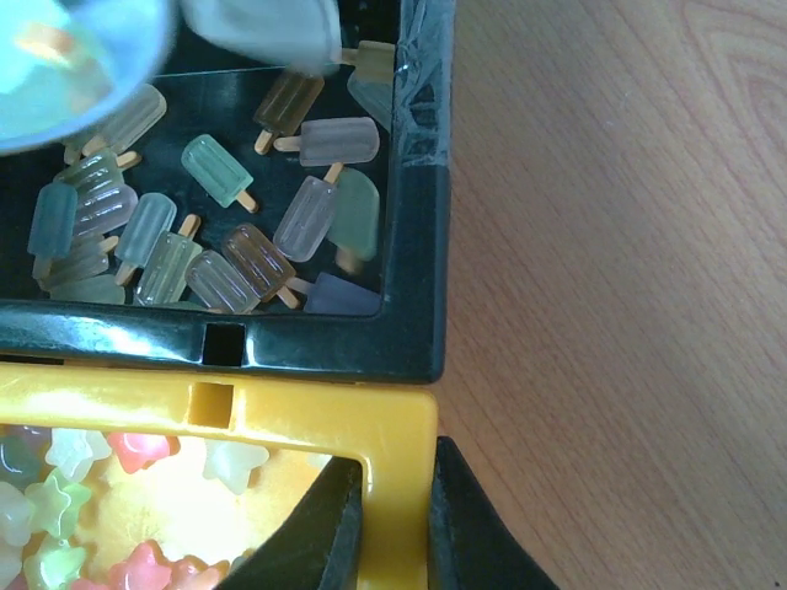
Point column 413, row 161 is 7.5 cm above the table.
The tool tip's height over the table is 4.7 cm.
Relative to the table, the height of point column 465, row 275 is 0.0 cm.
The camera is 14.6 cm above the table.
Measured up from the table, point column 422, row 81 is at 7.5 cm.
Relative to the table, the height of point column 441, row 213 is 7.5 cm.
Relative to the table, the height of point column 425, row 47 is 7.5 cm.
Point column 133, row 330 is 7.6 cm above the table.
